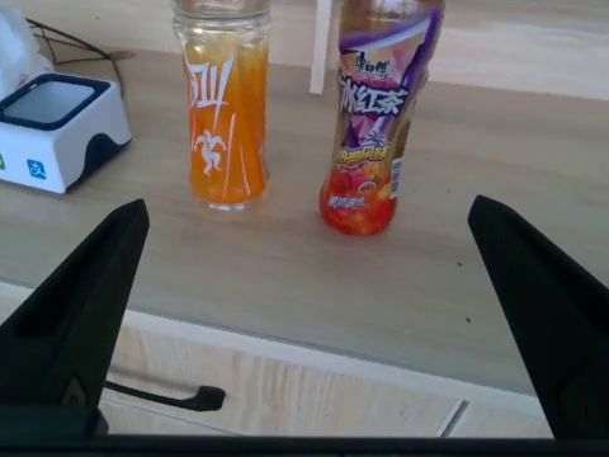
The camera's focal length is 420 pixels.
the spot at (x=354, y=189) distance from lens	324 millimetres
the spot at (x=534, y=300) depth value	97 millimetres
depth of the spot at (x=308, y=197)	398 millimetres
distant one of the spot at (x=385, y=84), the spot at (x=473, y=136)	the spot at (x=473, y=136)
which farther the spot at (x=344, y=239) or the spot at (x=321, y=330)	the spot at (x=344, y=239)
